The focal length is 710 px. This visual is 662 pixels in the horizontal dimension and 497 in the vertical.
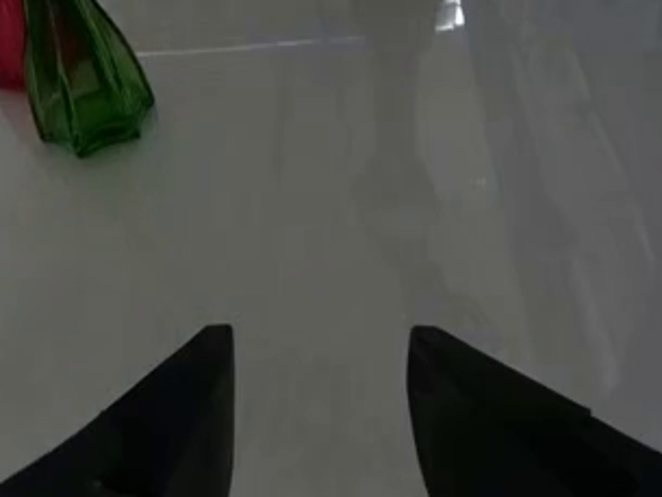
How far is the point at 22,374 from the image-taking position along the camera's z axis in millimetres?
269

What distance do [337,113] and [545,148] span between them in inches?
4.13

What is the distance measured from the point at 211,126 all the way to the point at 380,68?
0.334ft

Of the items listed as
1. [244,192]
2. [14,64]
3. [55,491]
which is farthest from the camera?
[14,64]

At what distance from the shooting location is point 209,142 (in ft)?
1.19

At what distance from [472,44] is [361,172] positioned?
0.12 meters

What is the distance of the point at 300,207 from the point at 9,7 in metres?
0.20

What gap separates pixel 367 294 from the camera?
11.30 inches

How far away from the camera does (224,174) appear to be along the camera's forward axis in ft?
1.13

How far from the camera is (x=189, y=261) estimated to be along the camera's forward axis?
0.30m

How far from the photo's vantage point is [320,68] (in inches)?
15.84

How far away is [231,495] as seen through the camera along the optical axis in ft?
0.76

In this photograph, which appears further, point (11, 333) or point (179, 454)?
point (11, 333)

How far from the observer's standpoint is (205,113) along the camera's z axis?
0.38m

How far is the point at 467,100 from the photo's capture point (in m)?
0.37

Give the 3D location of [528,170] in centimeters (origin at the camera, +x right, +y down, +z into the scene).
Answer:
(9.0, -3.6, 33.2)

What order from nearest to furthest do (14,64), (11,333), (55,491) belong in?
(55,491) < (11,333) < (14,64)

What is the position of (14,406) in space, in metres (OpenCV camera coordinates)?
(-0.121, 0.061, 0.258)

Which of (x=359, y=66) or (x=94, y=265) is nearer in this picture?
(x=94, y=265)

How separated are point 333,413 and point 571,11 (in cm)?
29.7

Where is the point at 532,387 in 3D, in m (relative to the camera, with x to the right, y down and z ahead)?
(0.024, 0.016, 0.086)

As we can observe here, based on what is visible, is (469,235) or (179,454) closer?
(179,454)

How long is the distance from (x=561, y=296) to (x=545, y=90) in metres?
0.14
